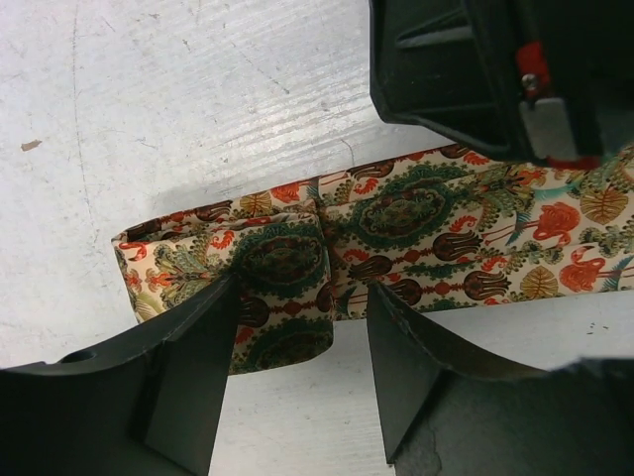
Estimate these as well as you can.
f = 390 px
**Question:** Which way in the frame, right or left, does the patterned cloth at 459,228 need to be nudged to align with the gripper?
**Answer:** left

**Question:** To place the small brown fleck at 30,146 at the patterned cloth at 459,228, would a person move it down or up in the picture?
**Answer:** down

**Question:** Tell me: which way should the gripper move sideways to avoid the small brown fleck at 30,146, left or right?
**Answer:** right

